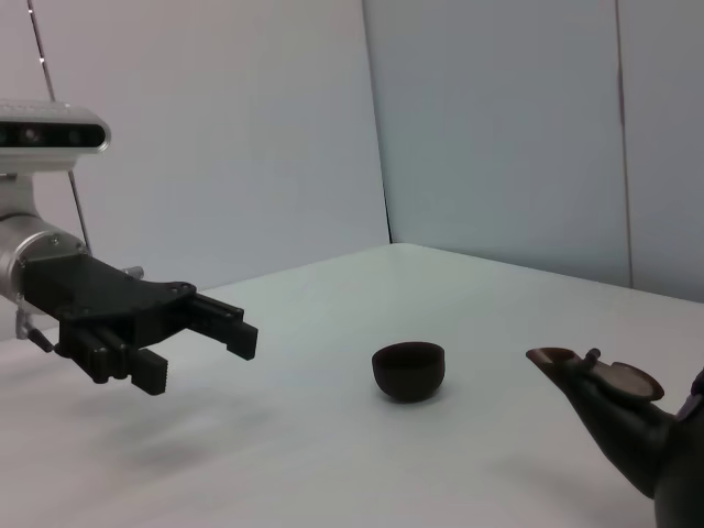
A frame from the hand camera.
whether the teacup near (409, 370) is farther from the viewer than the spout near (578, 370) yes
How distant is the point at (589, 202) from the spout near (578, 370) (millimetres)? roughly 452 mm
Estimate how far the teacup near (409, 370) lies from the point at (565, 69) in the physical scene. In millimetres, please. roughly 369 mm
